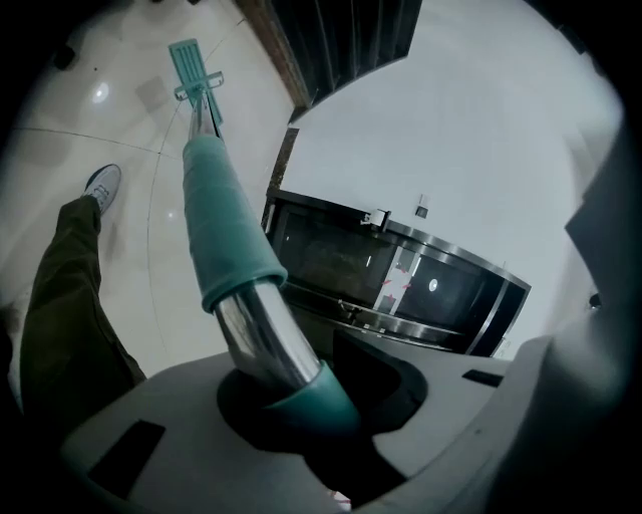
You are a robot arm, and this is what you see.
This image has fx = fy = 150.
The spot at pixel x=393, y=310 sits 103 centimetres from the camera.
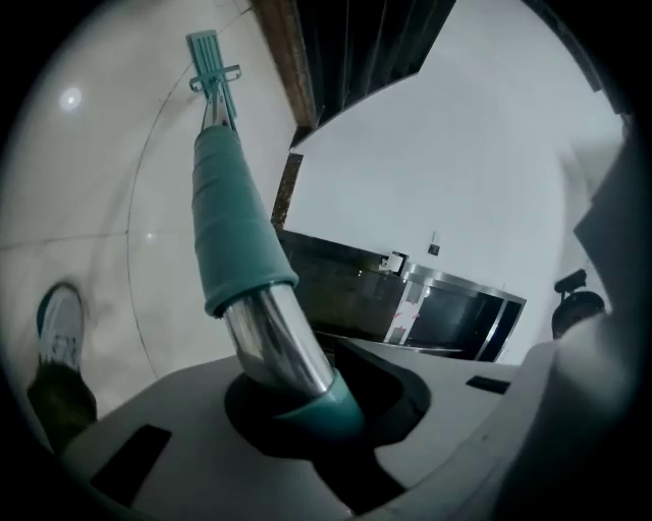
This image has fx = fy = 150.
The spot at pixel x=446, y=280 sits 84 centimetres from the camera.
